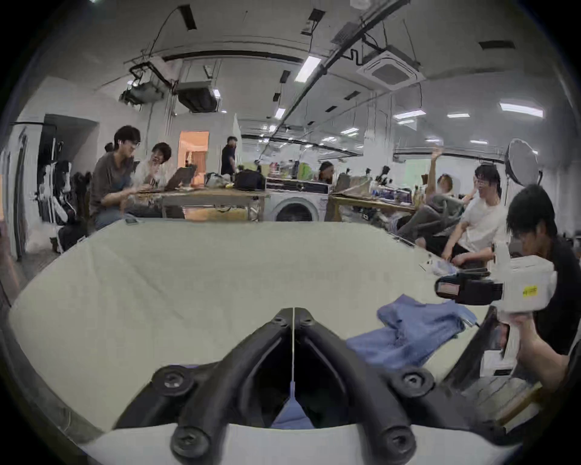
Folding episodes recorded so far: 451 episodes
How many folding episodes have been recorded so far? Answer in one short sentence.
So far, 451 episodes have been recorded.

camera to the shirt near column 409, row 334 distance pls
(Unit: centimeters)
29 cm.

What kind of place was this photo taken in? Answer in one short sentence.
It was taken in a large indoor workspace with people sitting around tables.

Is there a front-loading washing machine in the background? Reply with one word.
Yes

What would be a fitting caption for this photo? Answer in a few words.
Robot gripper in a busy workshop

